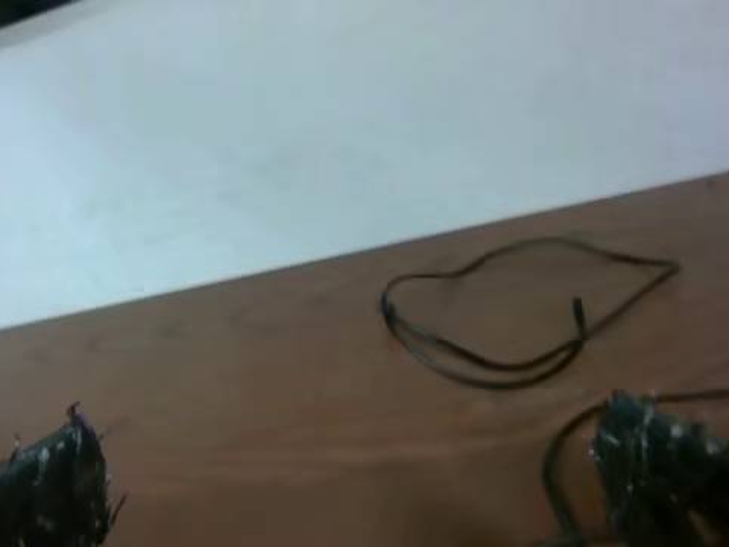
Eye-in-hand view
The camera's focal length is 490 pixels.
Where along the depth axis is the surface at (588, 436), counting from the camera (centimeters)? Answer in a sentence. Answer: I'd say 33.2 cm.
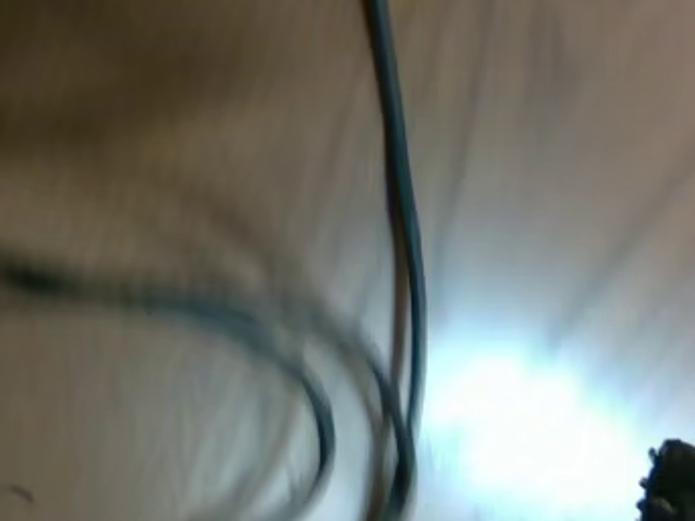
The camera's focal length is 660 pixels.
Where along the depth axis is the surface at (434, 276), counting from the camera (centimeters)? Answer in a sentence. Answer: I'd say 20.1 cm.
